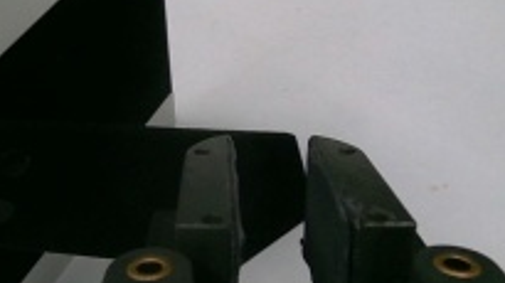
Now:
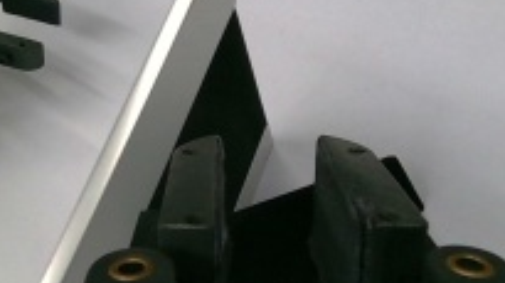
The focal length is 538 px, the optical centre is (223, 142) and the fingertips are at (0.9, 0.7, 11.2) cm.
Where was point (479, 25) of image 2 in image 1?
[405, 53]
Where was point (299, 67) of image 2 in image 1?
[220, 58]
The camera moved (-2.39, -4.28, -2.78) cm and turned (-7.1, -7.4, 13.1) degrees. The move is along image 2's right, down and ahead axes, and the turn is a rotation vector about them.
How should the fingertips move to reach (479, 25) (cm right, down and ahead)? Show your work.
In image 1: (405, 53)
Lens distortion: small
With the camera's turn undone = (405, 53) rotated by (7.1, 7.4, -13.1) degrees = (458, -75)
Parallax in y = -75 − 25 = -100 px
Pixels from centre = -75 − 142 = -217 px
Depth = (focal length × move down − pixels from centre × move ahead) ÷ parallax = (538 × (-4.28) − (-217) × (-2.78)) ÷ (-100) = (-2302.64 − 603.26) ÷ (-100) = -2905.9 ÷ (-100) = 29.1 cm
Right of the camera = (x − centre x) × depth ÷ focal length = (479 − 223) × 29.1 ÷ 538 = 13.8 cm
Down from the camera = (y − centre y) × depth ÷ focal length = (25 − 142) × 29.1 ÷ 538 = -6.3 cm
From the fingertips = (right, down, depth) − fingertips = (13.8, -6.3, 29.1) − (0.9, 0.7, 11.2) = (12.9, -7.0, 17.9) cm
Would the fingertips close on that exact spot? no
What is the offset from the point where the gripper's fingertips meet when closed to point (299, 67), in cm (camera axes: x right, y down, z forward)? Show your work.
In image 1: (220, 58)
Lens distortion: small
With the camera's turn undone = (220, 58) rotated by (7.1, 7.4, -13.1) degrees = (263, -17)
Parallax in y = -17 − 67 = -84 px
Pixels from centre = -17 − 142 = -159 px
Depth = (focal length × move down − pixels from centre × move ahead) ÷ parallax = (538 × (-4.28) − (-159) × (-2.78)) ÷ (-84) = (-2302.64 − 442.02) ÷ (-84) = -2744.66 ÷ (-84) = 32.7 cm
Right of the camera = (x − centre x) × depth ÷ focal length = (299 − 223) × 32.7 ÷ 538 = 4.6 cm
Down from the camera = (y − centre y) × depth ÷ focal length = (67 − 142) × 32.7 ÷ 538 = -4.6 cm
From the fingertips = (right, down, depth) − fingertips = (4.6, -4.6, 32.7) − (0.9, 0.7, 11.2) = (3.7, -5.3, 21.5) cm
Would the fingertips close on that exact spot? no
